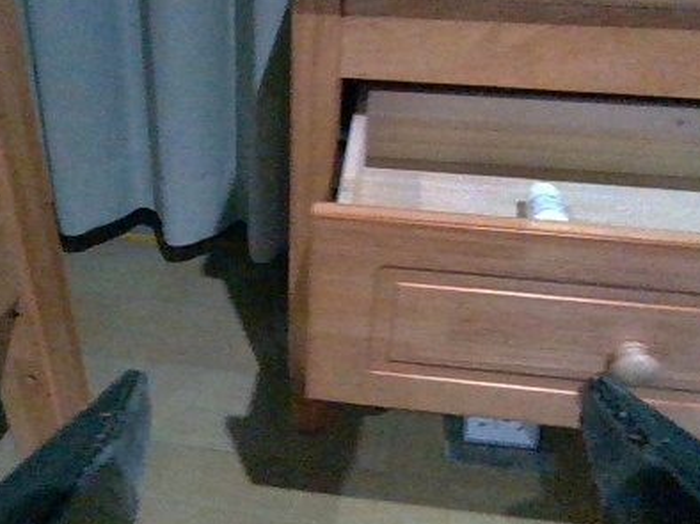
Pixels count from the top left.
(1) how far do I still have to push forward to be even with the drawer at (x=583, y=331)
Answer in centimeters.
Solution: 24.6
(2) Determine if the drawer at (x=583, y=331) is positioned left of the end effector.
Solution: no
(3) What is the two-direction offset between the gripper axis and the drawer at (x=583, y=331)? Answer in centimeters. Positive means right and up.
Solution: [15.3, -17.0]
